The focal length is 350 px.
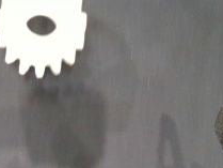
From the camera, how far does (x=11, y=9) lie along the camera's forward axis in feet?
0.527

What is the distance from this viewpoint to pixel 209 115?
0.672 ft

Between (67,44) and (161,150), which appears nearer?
(67,44)

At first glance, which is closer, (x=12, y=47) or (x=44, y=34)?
(x=12, y=47)

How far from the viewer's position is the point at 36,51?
16.2cm

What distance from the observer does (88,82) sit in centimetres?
19.0

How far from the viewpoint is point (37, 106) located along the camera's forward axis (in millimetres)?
183

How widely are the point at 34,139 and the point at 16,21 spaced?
6.3cm

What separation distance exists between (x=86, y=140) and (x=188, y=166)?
0.060 metres

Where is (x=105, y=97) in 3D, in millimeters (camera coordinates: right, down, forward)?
(-4, 8, 192)

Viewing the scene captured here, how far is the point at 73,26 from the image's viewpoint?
0.166 meters

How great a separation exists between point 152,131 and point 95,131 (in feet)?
0.104

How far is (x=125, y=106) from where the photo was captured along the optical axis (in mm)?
194

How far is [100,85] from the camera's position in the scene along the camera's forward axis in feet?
0.629

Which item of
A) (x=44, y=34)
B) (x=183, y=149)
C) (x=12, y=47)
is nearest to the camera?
(x=12, y=47)

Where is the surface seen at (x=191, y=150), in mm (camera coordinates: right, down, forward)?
(44, 38, 202)

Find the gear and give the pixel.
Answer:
(39, 27)

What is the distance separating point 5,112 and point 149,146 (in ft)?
0.268
